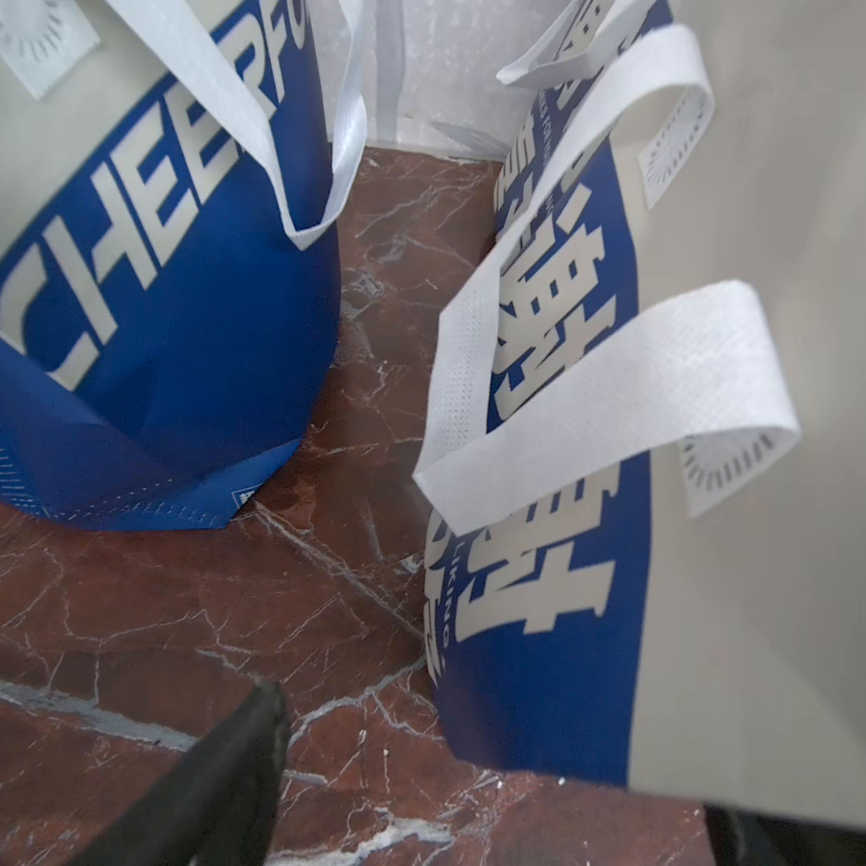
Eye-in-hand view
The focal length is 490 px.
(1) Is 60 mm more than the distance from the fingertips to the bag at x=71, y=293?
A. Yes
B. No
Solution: B
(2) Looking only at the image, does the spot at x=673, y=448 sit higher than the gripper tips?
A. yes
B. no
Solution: A
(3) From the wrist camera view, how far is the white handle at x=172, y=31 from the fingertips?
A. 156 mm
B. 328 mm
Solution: A
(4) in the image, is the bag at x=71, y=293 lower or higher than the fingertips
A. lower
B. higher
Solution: B
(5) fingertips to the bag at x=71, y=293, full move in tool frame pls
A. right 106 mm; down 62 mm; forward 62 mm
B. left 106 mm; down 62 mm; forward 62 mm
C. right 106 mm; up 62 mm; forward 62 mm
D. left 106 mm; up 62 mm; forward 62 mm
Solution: D
